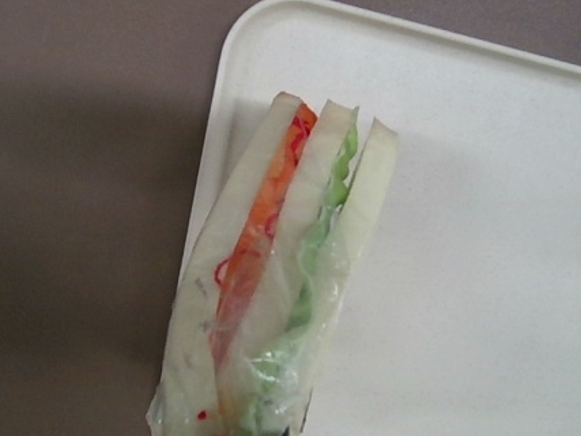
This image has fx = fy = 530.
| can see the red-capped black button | false |
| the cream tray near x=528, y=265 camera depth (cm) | 27 |
